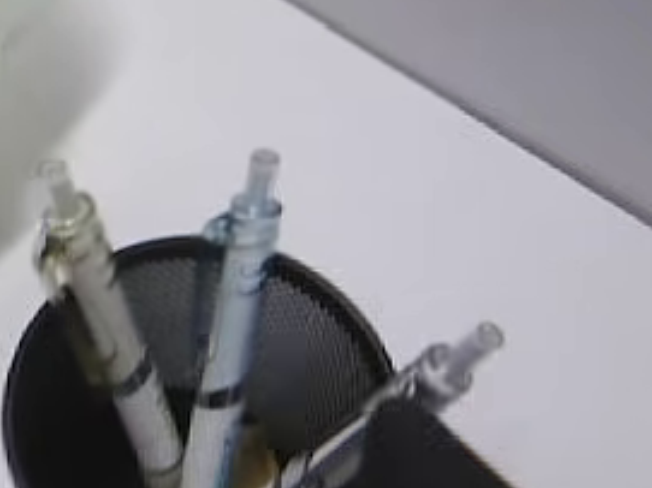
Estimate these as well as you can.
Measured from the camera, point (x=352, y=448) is 0.244 meters away.
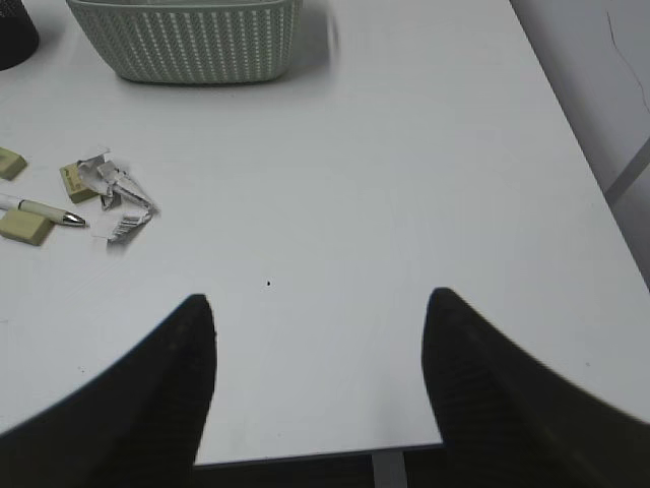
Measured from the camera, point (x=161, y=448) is 0.084 meters away.
